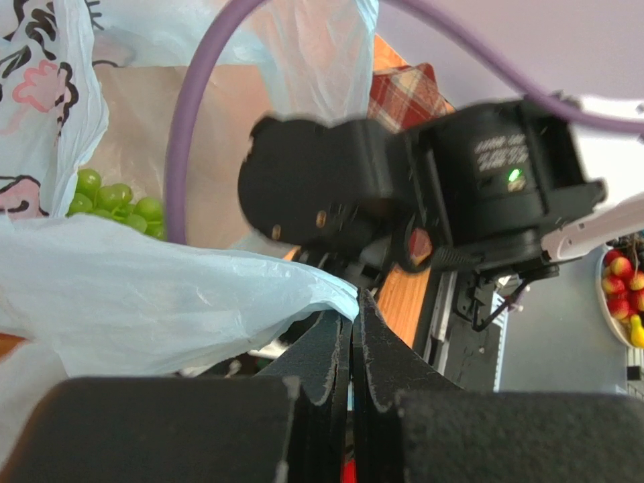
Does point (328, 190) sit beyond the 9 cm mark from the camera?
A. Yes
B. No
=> A
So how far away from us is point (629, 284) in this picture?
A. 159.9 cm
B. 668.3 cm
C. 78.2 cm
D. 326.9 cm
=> C
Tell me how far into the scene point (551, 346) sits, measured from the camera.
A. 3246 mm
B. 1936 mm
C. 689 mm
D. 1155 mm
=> C
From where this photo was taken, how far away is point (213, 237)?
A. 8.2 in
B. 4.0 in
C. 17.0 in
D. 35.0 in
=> C
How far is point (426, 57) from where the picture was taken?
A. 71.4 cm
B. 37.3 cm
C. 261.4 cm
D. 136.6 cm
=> A
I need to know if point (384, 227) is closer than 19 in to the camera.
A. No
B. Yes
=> B
